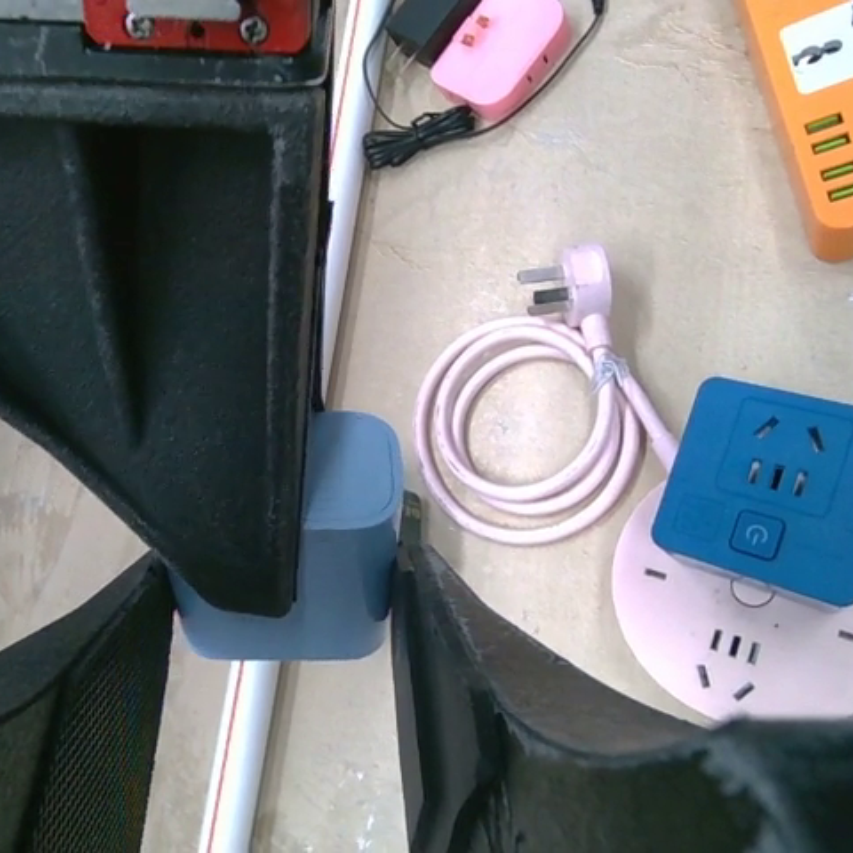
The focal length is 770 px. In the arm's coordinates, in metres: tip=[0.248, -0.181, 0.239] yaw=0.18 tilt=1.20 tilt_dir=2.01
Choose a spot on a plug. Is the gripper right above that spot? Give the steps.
Plug: pixel (782, 480)
Going straight down, the gripper lands at: (594, 612)
Error right in the picture ≈ 0.080 m
Error up in the picture ≈ 0.032 m
Picture right, in the arm's axes = (cos(yaw), sin(yaw)) = (cos(0.18), sin(0.18)) = (0.984, 0.179)
Picture up, in the arm's axes = (-sin(yaw), cos(yaw)) = (-0.179, 0.984)
Move = error right × picture right + error up × picture up = 0.080 × (0.984, 0.179) + 0.032 × (-0.179, 0.984) = (0.073, 0.046) m
New position = tip + move = (0.248, -0.181) + (0.073, 0.046) = (0.321, -0.135) m
Length of the move = √(0.073² + 0.046²) = 0.086 m
Lined up (within 0.02 m)? 0.086 ≥ 0.02, so no
